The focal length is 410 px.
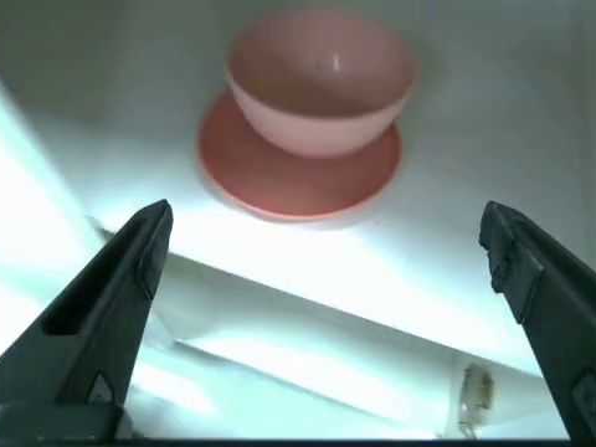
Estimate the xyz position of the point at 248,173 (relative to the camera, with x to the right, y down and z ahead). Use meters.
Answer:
(-0.037, -0.037, 0.303)

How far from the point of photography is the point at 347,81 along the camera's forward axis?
0.338 meters

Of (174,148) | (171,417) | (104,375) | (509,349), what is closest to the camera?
(104,375)

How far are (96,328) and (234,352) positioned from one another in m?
0.481

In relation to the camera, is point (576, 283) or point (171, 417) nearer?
point (576, 283)

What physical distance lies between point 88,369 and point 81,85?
0.362 m

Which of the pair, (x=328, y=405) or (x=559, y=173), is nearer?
(x=559, y=173)

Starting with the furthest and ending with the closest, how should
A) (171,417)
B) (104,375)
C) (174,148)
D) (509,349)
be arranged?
1. (171,417)
2. (174,148)
3. (509,349)
4. (104,375)

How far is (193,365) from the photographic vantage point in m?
0.630

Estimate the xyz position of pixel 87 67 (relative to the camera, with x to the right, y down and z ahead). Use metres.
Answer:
(-0.195, -0.144, 0.374)

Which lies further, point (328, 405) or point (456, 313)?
point (328, 405)

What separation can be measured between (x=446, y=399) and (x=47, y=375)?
1.730ft

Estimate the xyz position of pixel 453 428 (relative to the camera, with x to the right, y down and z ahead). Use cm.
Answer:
(18.3, 24.1, 46.9)

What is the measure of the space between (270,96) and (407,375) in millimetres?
386

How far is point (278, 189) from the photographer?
296 millimetres

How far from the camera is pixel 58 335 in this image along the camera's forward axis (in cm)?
7.9

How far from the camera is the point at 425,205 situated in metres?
0.308

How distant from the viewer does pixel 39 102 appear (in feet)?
1.163

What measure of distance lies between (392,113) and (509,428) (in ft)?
0.988

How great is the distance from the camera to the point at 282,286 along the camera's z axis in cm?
27.6

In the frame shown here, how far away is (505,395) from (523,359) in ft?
0.493

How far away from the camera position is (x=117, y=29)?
1.308ft

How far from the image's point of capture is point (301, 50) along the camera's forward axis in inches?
13.21
